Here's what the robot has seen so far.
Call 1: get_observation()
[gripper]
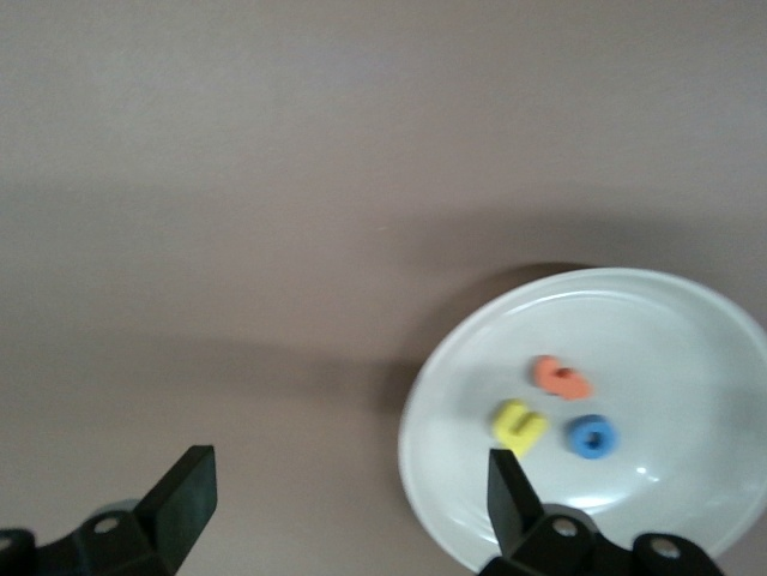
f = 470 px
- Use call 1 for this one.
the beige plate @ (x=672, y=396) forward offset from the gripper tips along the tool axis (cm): 9
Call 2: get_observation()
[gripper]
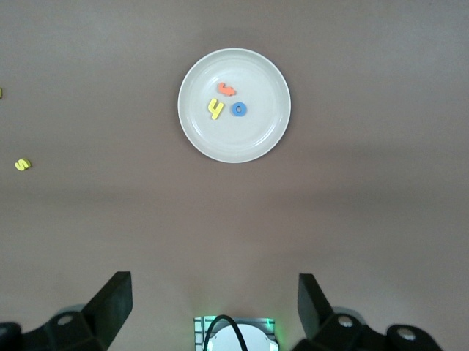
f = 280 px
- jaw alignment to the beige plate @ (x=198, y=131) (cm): 6 left, then 10 up
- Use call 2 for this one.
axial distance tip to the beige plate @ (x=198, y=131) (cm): 38
